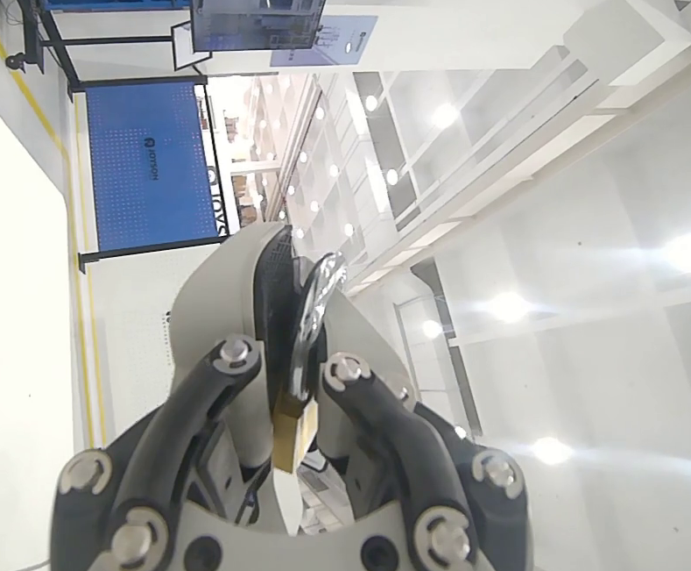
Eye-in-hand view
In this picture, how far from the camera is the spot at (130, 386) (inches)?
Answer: 113.2in
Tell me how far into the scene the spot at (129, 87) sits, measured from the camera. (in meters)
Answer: 3.191m
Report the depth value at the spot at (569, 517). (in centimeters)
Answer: 523.4cm
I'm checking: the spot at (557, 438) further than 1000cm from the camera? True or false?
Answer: False
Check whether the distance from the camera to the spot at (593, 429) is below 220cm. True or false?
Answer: False
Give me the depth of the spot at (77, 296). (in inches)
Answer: 110.8in
